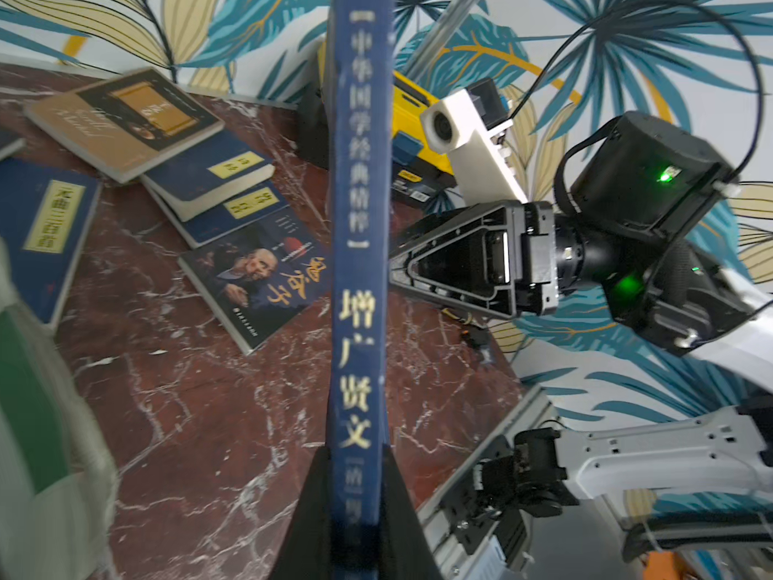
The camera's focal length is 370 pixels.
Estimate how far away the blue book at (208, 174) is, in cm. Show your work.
Actual span ≈ 10.0 cm
Edges: (193, 145), (223, 201)
Apparent span = √((223 - 193)² + (201 - 145)²) = 64 px
Depth = focal length · actual span / apparent span = 370 · 10.0 / 64 = 57.8 cm
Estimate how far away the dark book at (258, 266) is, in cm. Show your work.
Actual span ≈ 14.4 cm
Edges: (233, 232), (295, 315)
Apparent span = √((295 - 233)² + (315 - 232)²) = 104 px
Depth = focal length · actual span / apparent span = 370 · 14.4 / 104 = 51.2 cm
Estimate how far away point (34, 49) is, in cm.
51.9
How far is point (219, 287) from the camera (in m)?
0.478
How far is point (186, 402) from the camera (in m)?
0.403
